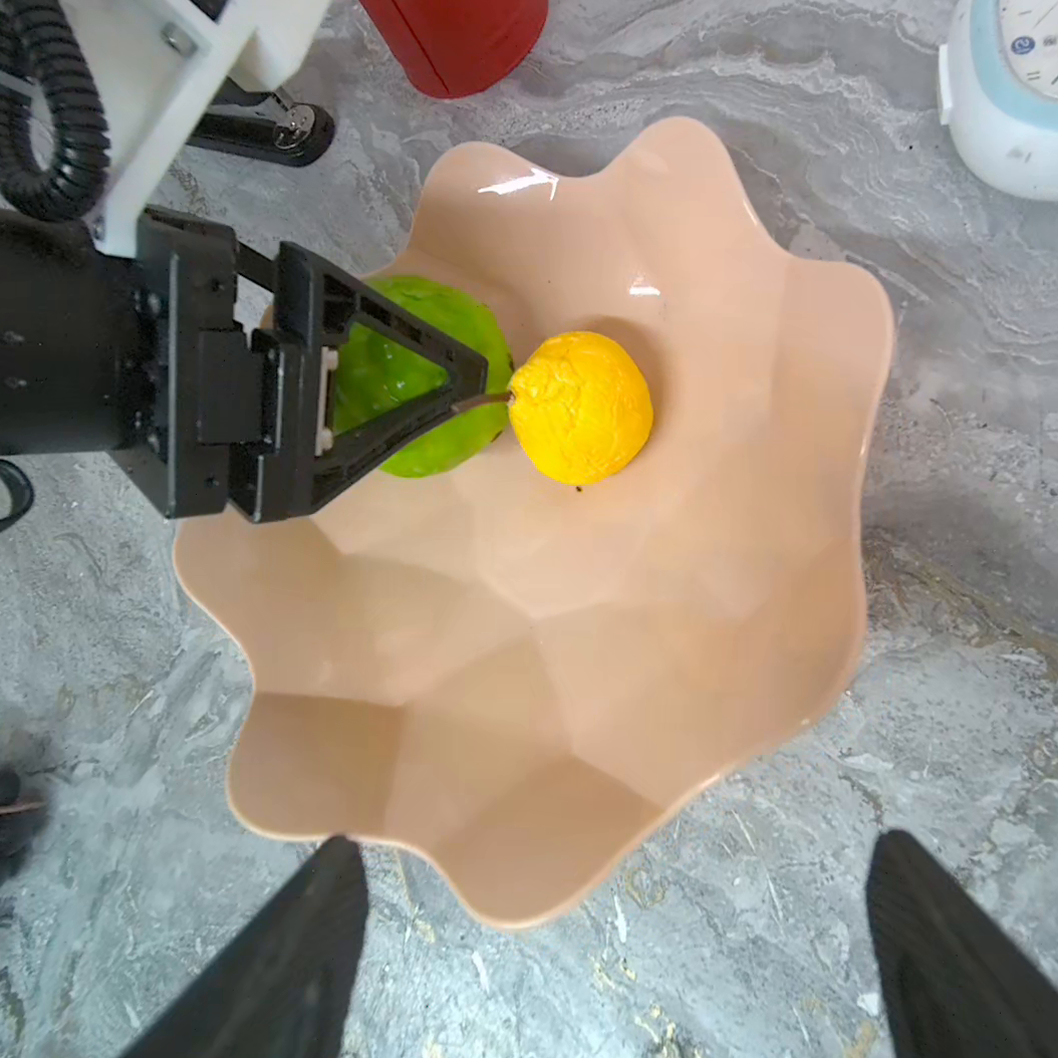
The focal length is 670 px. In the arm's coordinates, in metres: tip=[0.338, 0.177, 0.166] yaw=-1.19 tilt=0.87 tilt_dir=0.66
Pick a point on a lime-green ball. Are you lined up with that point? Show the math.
Lime-green ball: pixel (386, 374)
Going straight down, the gripper lands at: (744, 799)
Offset right in the picture ≈ -0.097 m
Offset up in the picture ≈ 0.125 m
Picture right, in the arm's axes = (cos(yaw), sin(yaw)) = (cos(-1.19), sin(-1.19)) = (0.372, -0.928)
Picture up, in the arm's axes = (-sin(yaw), cos(yaw)) = (0.928, 0.372)
Move = offset right × picture right + offset up × picture up = -0.097 × (0.372, -0.928) + 0.125 × (0.928, 0.372) = (0.080, 0.137) m
New position = tip + move = (0.338, 0.177) + (0.080, 0.137) = (0.418, 0.314) m
Length of the move = √(0.080² + 0.137²) = 0.159 m
Lined up (within 0.02 m)? 0.159 ≥ 0.02, so no
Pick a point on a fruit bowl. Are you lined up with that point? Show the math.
Fruit bowl: pixel (527, 654)
Going straight down, the gripper lands at: (744, 799)
Offset right in the picture ≈ -0.075 m
Offset up in the picture ≈ 0.047 m
Picture right, in the arm's axes = (cos(yaw), sin(yaw)) = (cos(-1.19), sin(-1.19)) = (0.372, -0.928)
Picture up, in the arm's axes = (-sin(yaw), cos(yaw)) = (0.928, 0.372)
Move = offset right × picture right + offset up × picture up = -0.075 × (0.372, -0.928) + 0.047 × (0.928, 0.372) = (0.016, 0.087) m
New position = tip + move = (0.338, 0.177) + (0.016, 0.087) = (0.354, 0.264) m
Length of the move = √(0.016² + 0.087²) = 0.088 m
Lined up (within 0.02 m)? 0.088 ≥ 0.02, so no
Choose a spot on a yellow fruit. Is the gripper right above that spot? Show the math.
Yellow fruit: pixel (580, 394)
Going straight down, the gripper lands at: (744, 799)
Offset right in the picture ≈ -0.042 m
Offset up in the picture ≈ 0.128 m
Picture right, in the arm's axes = (cos(yaw), sin(yaw)) = (cos(-1.19), sin(-1.19)) = (0.372, -0.928)
Picture up, in the arm's axes = (-sin(yaw), cos(yaw)) = (0.928, 0.372)
Move = offset right × picture right + offset up × picture up = -0.042 × (0.372, -0.928) + 0.128 × (0.928, 0.372) = (0.103, 0.087) m
New position = tip + move = (0.338, 0.177) + (0.103, 0.087) = (0.441, 0.264) m
Length of the move = √(0.103² + 0.087²) = 0.135 m
Lined up (within 0.02 m)? 0.135 ≥ 0.02, so no
